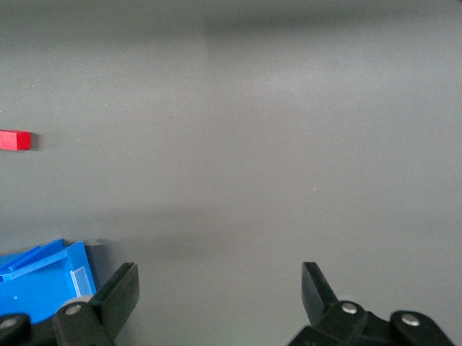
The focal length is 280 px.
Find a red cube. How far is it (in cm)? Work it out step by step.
Position in the image: (13, 140)
Opposite edges: (15, 130), (15, 150)
Span in pixels = 150 - 130 = 20 px
Actual span: about 3.9 cm
Depth = focal length * actual span / span in pixels = 280 * 3.9 / 20 = 54.6 cm
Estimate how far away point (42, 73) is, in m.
0.553
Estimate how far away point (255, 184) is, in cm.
57.8
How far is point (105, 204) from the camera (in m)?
0.595
